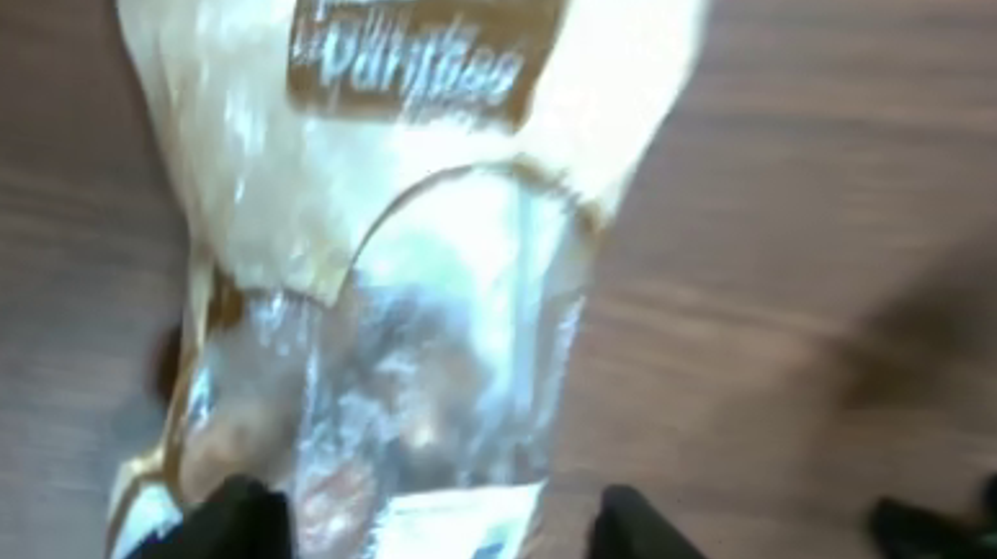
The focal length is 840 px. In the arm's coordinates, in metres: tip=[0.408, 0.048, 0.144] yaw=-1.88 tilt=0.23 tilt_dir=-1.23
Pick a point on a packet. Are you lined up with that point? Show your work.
Packet: pixel (416, 55)
Going straight down, the gripper lands at: (337, 200)
Offset right in the picture ~ 0.021 m
Offset up in the picture ~ 0.036 m
Picture right, in the arm's axes = (cos(yaw), sin(yaw)) = (cos(-1.88), sin(-1.88)) = (-0.304, -0.953)
Picture up, in the arm's axes = (-sin(yaw), cos(yaw)) = (0.953, -0.304)
Move = offset right * picture right + offset up * picture up = 0.021 * (-0.304, -0.953) + 0.036 * (0.953, -0.304) = (0.028, -0.031) m
Goal = tip + move = (0.408, 0.048) + (0.028, -0.031) = (0.436, 0.017) m
Distance to move = sqrt(0.028**2 + (-0.031)**2) = 0.042 m
Lined up (within 0.02 m)? 0.042 >= 0.02, so no
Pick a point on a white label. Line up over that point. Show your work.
White label: pixel (449, 534)
Going straight down, the gripper lands at: (337, 200)
Offset right in the picture ~ 0.029 m
Offset up in the picture ~ -0.101 m
Picture right, in the arm's axes = (cos(yaw), sin(yaw)) = (cos(-1.88), sin(-1.88)) = (-0.304, -0.953)
Picture up, in the arm's axes = (-sin(yaw), cos(yaw)) = (0.953, -0.304)
Move = offset right * picture right + offset up * picture up = 0.029 * (-0.304, -0.953) + (-0.101) * (0.953, -0.304) = (-0.105, 0.003) m
Goal = tip + move = (0.408, 0.048) + (-0.105, 0.003) = (0.303, 0.051) m
Distance to move = sqrt((-0.105)**2 + 0.003**2) = 0.105 m
Lined up before moving (within 0.02 m)? 0.105 >= 0.02, so no
